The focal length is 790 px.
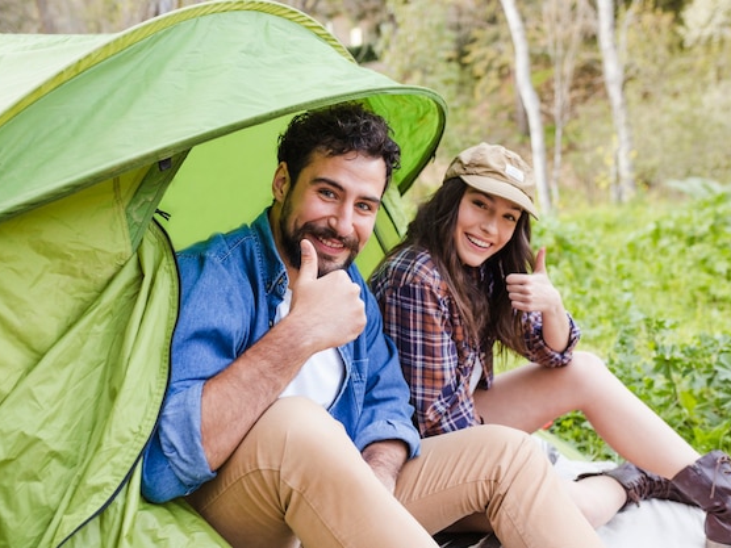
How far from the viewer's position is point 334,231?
173cm

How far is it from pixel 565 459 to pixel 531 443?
0.93m

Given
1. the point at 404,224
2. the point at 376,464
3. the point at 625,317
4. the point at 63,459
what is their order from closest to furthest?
the point at 63,459 < the point at 376,464 < the point at 404,224 < the point at 625,317

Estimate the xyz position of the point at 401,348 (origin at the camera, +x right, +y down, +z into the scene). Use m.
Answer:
(0.09, 0.19, 1.96)

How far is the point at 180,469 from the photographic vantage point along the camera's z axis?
4.69 feet

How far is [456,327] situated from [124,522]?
959 millimetres

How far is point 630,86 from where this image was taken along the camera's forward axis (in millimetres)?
13144

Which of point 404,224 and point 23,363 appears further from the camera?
point 404,224

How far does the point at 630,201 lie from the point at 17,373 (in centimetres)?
811

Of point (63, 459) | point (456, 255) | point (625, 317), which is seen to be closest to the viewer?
point (63, 459)

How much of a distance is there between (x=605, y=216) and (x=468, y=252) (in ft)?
18.7

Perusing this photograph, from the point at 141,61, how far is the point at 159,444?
2.53 ft

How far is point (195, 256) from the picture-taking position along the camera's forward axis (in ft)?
5.36

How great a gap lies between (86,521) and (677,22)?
15665 mm

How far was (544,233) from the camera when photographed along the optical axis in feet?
17.1

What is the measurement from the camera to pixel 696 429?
2797mm

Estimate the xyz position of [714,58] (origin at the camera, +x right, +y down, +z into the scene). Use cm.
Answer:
(592, -366, 1324)

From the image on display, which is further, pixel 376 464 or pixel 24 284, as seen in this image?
pixel 376 464

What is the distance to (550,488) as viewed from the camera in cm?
167

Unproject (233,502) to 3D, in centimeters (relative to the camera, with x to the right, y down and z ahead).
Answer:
(-25, 44, 151)

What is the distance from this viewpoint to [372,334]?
1.87m

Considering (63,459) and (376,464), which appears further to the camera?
(376,464)

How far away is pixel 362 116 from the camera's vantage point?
179 cm
